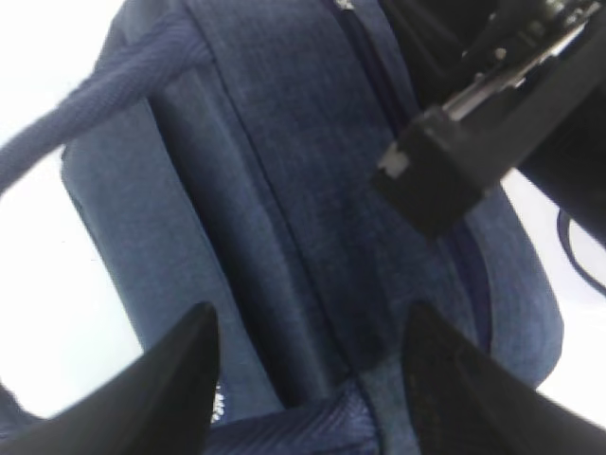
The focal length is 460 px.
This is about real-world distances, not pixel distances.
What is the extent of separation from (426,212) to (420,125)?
1.9cm

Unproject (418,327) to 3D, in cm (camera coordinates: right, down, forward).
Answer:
(2.6, 2.6, 10.4)

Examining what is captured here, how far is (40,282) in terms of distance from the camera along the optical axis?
27.2 cm

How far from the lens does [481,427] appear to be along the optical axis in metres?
0.072

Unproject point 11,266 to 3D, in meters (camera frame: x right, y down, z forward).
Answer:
(-0.166, 0.031, 0.268)

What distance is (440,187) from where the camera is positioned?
99 millimetres

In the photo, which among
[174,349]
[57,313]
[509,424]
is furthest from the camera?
[57,313]

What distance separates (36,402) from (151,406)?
0.777 feet

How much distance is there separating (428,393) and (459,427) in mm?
17

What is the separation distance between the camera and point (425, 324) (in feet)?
0.335

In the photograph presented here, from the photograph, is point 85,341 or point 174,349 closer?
point 174,349

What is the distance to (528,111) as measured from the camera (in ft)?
0.333

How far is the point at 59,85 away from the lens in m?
0.298

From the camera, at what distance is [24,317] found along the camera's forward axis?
26.6 cm

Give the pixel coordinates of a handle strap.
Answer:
[105,85]

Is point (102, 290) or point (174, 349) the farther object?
point (102, 290)

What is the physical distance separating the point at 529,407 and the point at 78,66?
319 mm

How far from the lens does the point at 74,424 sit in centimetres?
6.8
